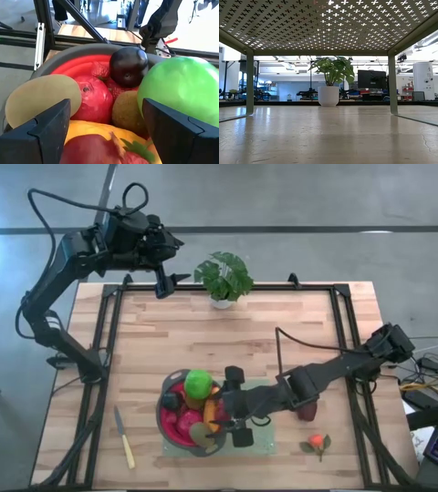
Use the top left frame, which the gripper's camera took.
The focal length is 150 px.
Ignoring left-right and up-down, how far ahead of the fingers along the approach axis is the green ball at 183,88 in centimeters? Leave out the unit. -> 1.2
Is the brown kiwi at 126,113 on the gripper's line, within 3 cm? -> No.
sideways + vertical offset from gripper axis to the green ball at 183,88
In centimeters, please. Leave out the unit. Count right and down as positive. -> 5.9, -0.9
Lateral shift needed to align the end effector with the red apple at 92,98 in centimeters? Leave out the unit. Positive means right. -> -1.4
